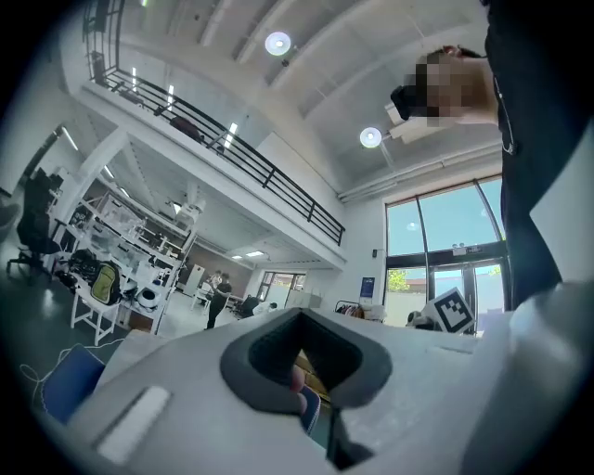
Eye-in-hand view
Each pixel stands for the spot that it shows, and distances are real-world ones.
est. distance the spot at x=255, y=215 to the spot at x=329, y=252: 1.822 meters.
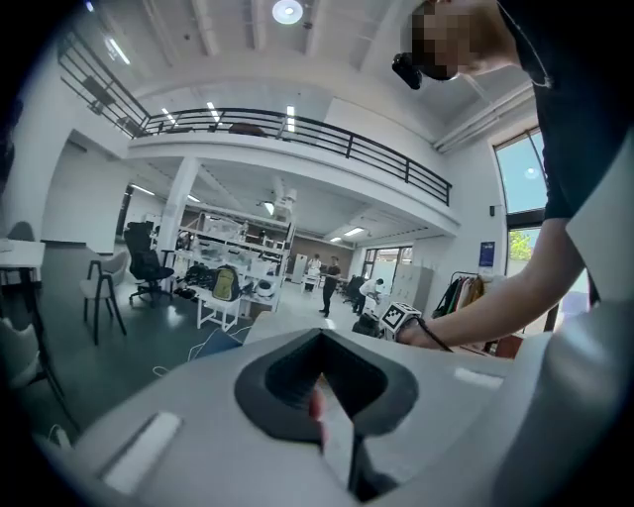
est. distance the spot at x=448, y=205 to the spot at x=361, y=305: 3.440 meters.
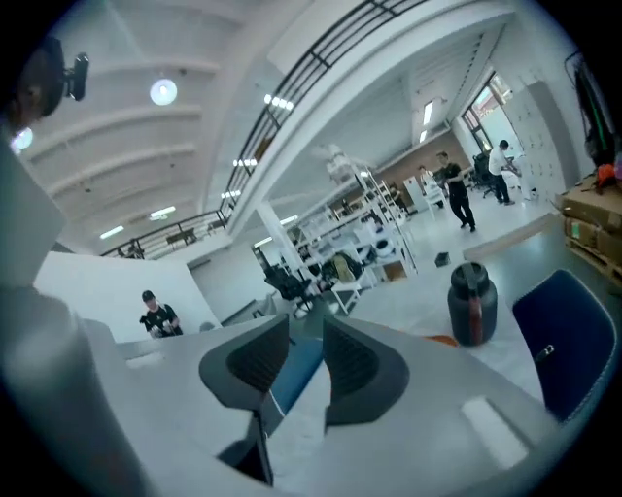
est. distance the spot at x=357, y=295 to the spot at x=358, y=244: 0.796 meters.
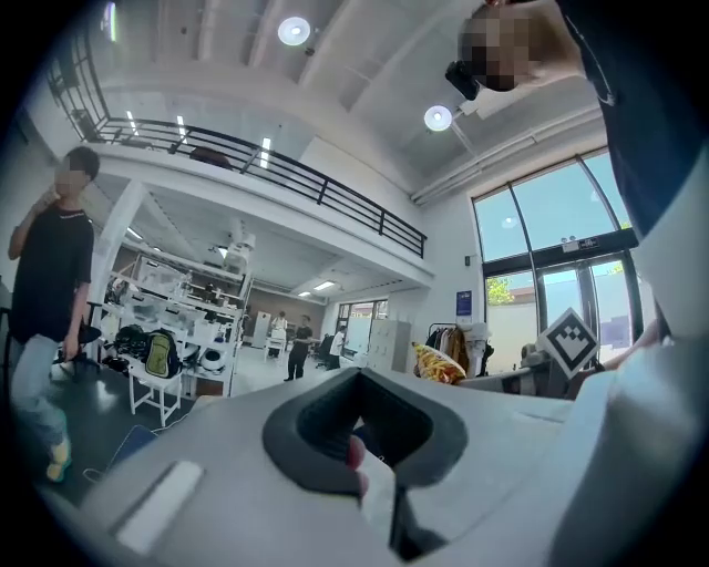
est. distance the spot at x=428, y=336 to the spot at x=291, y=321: 4.300 meters.
